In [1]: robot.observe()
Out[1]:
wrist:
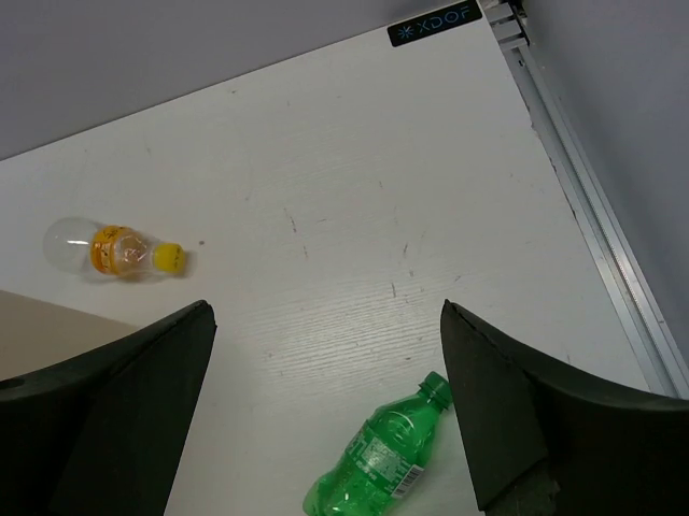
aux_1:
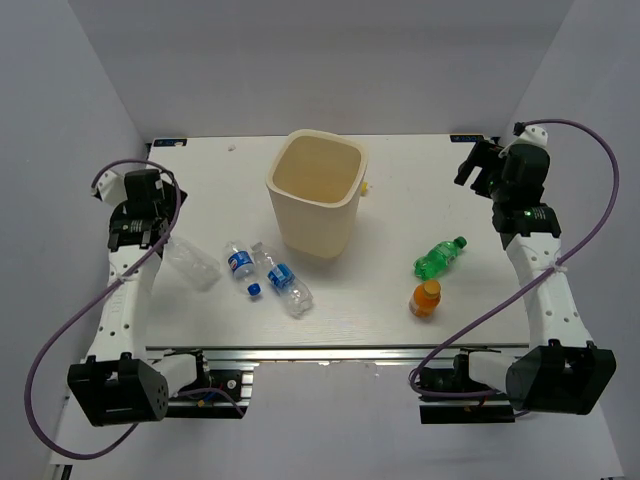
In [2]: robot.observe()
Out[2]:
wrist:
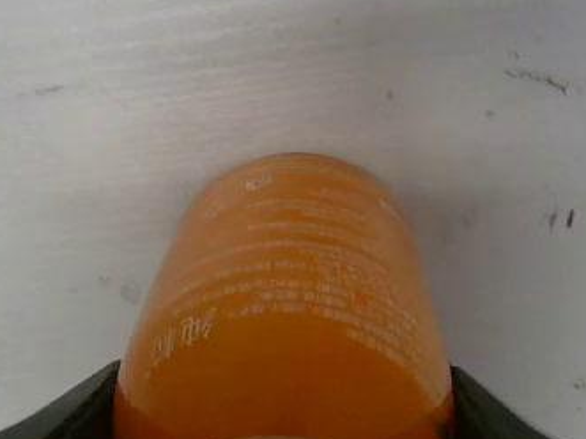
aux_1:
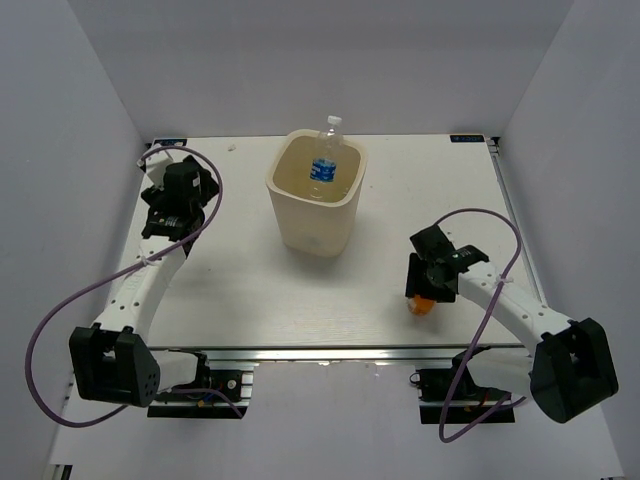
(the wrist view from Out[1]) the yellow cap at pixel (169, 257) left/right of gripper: left
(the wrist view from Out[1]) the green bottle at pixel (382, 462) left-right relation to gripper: right
